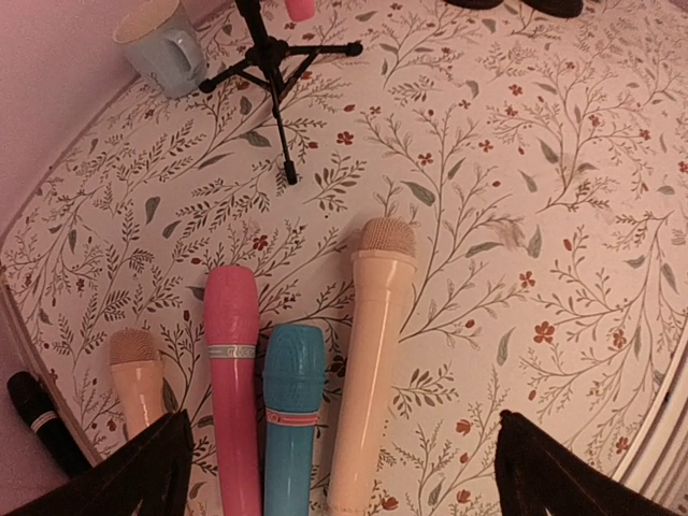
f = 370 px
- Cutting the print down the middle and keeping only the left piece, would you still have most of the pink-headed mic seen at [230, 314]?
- Yes
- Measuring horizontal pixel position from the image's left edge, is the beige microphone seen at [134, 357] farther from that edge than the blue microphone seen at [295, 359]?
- No
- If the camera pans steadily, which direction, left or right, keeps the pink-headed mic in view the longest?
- Left
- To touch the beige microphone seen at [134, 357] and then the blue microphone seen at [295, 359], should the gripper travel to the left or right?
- Right
